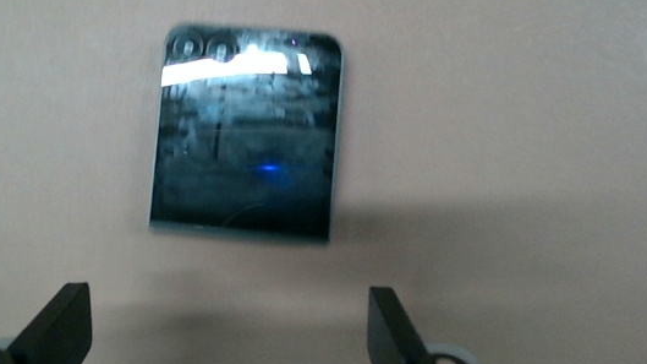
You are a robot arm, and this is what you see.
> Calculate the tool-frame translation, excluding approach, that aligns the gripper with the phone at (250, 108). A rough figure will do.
Right by 1 centimetre, then up by 6 centimetres.
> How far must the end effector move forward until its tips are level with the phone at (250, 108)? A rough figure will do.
4 centimetres.
